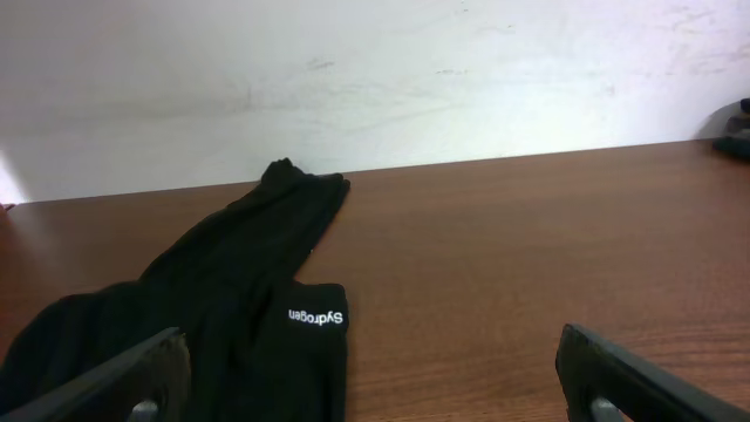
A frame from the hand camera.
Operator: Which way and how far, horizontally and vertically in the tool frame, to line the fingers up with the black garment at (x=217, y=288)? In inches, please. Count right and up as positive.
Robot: -5.8, -5.8
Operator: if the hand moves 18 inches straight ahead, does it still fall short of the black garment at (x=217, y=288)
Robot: no
